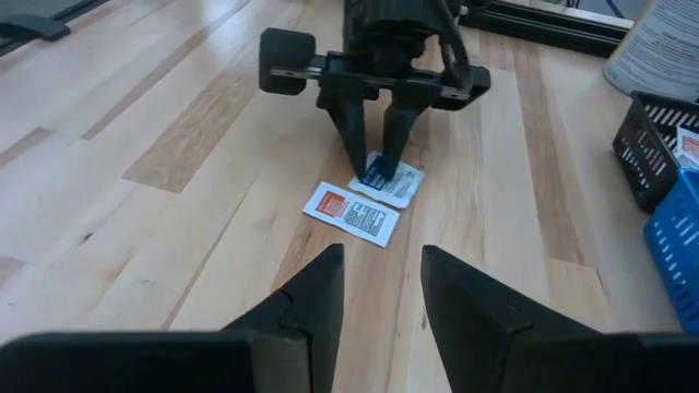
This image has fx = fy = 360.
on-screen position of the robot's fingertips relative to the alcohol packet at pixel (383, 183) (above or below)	Below
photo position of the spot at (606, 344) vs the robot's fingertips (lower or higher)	Lower
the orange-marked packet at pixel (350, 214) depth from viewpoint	25.7 centimeters
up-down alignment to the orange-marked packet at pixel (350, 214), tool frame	Down: 4.6 centimeters
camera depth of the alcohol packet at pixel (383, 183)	28.0 centimeters
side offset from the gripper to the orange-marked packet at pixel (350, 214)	Left: 1.1 centimeters
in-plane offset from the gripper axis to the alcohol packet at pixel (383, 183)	Right: 1.6 centimeters, then down: 3.3 centimeters
